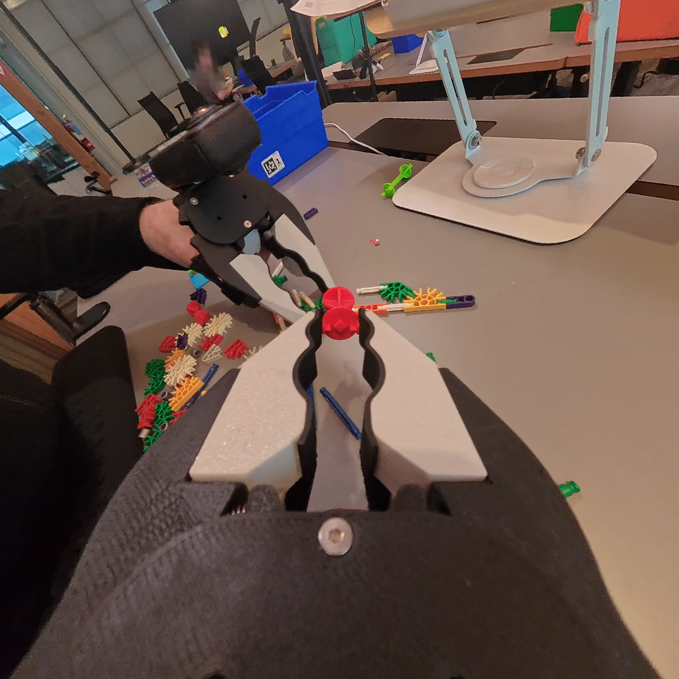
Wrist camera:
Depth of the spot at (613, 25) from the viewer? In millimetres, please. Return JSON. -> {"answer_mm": 192}
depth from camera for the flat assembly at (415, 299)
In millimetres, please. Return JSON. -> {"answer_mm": 268}
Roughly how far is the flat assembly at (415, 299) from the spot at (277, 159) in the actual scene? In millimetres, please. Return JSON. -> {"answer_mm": 451}
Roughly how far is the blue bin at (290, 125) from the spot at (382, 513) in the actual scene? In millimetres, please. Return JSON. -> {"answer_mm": 639}
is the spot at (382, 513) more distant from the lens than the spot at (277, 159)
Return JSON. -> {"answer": false}
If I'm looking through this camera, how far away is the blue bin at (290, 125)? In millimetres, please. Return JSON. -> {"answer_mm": 521}
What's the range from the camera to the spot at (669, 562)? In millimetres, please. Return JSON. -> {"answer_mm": 132}
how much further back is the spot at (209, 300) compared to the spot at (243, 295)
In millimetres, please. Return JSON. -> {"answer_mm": 121}
